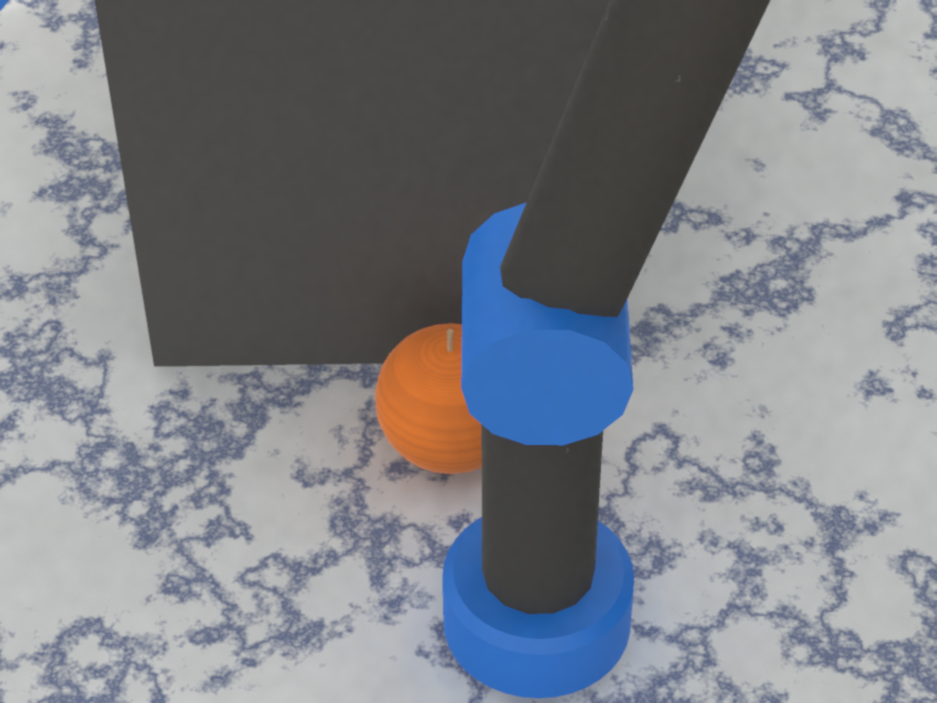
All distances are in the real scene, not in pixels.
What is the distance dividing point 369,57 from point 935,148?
0.335 metres

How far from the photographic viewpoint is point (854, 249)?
94.8 cm

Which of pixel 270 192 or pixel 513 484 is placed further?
pixel 270 192

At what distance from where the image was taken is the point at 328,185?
0.827 metres

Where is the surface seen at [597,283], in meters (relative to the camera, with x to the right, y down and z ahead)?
(0.040, -0.021, 0.645)

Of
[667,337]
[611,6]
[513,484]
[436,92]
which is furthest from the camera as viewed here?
[667,337]

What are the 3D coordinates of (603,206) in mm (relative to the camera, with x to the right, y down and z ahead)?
(40, -43, 622)

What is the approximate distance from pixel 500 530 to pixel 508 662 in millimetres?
55

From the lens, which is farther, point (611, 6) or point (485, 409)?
point (485, 409)

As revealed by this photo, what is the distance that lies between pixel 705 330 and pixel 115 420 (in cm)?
25.5

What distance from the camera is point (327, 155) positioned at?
816mm

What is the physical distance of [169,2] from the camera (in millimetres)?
763

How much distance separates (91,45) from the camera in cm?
105.5

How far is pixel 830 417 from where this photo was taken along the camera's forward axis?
877mm

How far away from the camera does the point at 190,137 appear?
2.655 feet

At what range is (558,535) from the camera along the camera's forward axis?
73.2cm

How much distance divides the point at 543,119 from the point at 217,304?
0.164 metres

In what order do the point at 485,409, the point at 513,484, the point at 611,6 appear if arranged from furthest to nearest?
the point at 513,484 > the point at 485,409 > the point at 611,6

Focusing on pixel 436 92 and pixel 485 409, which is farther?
pixel 436 92

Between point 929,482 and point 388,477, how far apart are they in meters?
0.219

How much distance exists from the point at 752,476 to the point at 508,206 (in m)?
0.148

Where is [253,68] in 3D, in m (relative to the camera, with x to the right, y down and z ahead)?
(-0.080, -0.105, 0.786)

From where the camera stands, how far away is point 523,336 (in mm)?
648
